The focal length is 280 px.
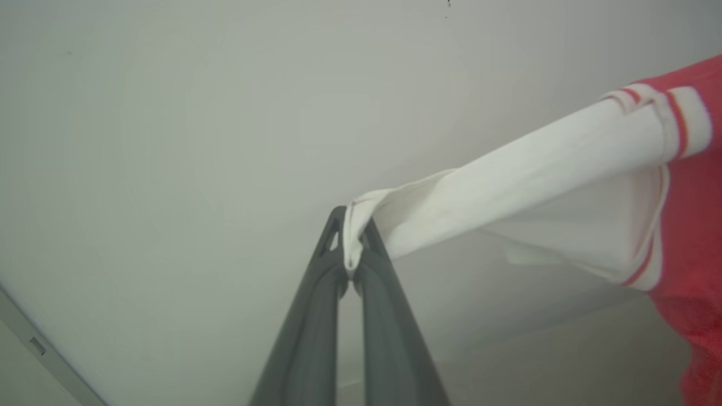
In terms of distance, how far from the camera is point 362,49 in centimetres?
36.6

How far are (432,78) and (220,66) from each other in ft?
0.954

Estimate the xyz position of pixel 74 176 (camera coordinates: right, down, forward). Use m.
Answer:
(-0.426, -0.026, 0.391)

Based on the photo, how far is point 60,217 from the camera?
40.6cm

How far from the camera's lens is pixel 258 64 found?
368mm

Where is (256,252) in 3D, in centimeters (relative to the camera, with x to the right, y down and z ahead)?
(-17.1, 9.7, 45.8)

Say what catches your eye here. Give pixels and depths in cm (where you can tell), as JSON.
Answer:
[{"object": "grey strip", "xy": [39, 343]}, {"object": "plain pale wall", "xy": [197, 113], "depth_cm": 38.3}]

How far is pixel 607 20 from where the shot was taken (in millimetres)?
359

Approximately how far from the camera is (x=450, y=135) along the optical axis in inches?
16.26

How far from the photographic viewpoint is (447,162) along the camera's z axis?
428 millimetres

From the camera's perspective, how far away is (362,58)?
1.216ft

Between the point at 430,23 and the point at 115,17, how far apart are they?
40.8 centimetres

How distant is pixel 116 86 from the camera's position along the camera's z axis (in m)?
0.360

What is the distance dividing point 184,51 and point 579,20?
53.5 cm

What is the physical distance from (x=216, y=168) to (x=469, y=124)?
0.383 meters
